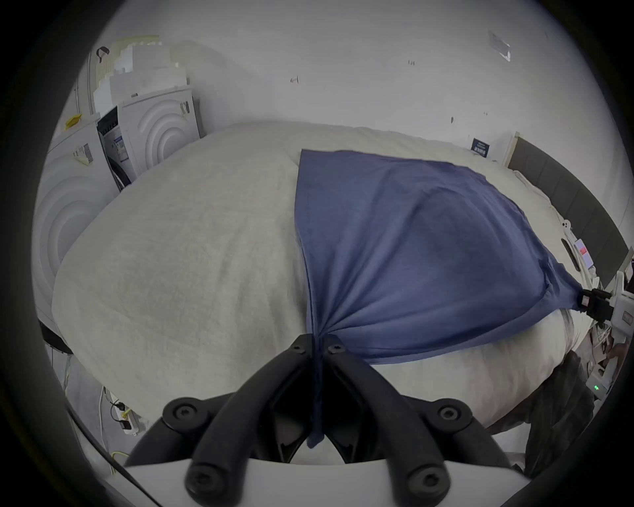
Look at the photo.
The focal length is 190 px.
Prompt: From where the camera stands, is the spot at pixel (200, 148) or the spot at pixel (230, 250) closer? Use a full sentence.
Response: In this photo, of the spot at pixel (200, 148) and the spot at pixel (230, 250), the one closer to the camera is the spot at pixel (230, 250).

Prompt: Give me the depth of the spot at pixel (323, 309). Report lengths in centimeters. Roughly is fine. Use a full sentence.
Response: The distance between the lens and the spot at pixel (323, 309) is 16 cm.

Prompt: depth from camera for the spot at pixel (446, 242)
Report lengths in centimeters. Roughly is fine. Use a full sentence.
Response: Along the camera's viewing axis, the spot at pixel (446, 242) is 22 cm out.

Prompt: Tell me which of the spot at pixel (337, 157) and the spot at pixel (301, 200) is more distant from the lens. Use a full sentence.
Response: Given the spot at pixel (337, 157) and the spot at pixel (301, 200), the farther one from the lens is the spot at pixel (337, 157).

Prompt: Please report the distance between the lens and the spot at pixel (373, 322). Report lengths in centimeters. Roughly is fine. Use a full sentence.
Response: Measured from the camera, the spot at pixel (373, 322) is 15 cm away.

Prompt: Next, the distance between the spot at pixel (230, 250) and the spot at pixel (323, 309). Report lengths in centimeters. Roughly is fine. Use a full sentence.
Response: The distance of the spot at pixel (230, 250) from the spot at pixel (323, 309) is about 14 cm.

